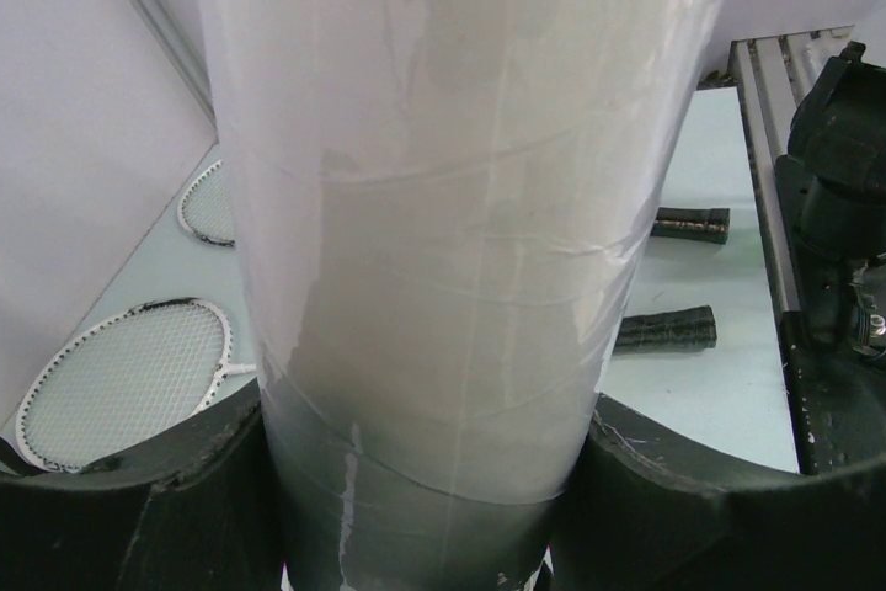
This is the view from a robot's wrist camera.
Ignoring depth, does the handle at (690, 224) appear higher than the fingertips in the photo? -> Yes.
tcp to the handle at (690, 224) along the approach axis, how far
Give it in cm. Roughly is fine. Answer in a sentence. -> For the fingertips to be even with the handle at (690, 224), the arm must advance 24 cm.
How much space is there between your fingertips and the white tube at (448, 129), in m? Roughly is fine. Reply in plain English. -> Straight-line range from the fingertips to the white tube at (448, 129): 0.10 m.
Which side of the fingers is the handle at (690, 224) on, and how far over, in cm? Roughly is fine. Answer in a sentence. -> The off-center distance of the handle at (690, 224) from the gripper centerline is 22 cm right.
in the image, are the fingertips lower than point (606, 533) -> No.
